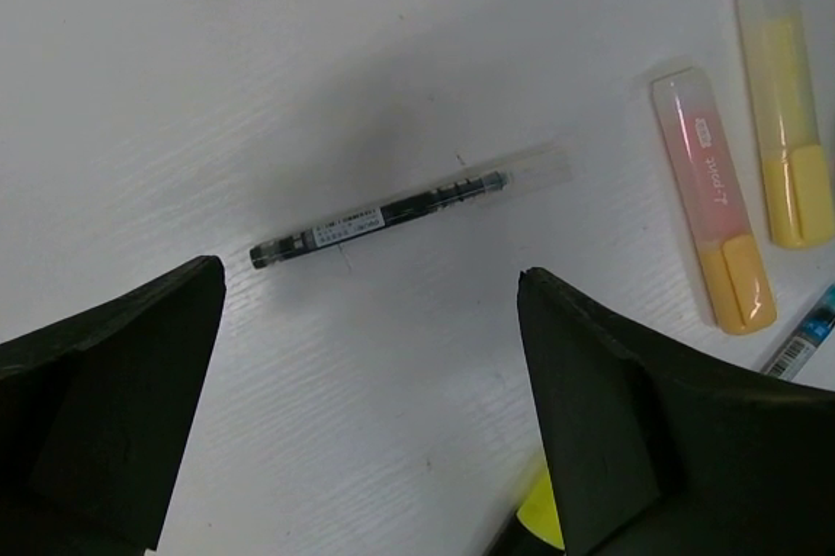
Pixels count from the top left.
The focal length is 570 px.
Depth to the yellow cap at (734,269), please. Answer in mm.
243
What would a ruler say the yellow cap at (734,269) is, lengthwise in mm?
41
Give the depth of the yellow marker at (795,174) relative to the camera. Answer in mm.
241
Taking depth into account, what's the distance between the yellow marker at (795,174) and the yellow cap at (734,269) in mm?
48
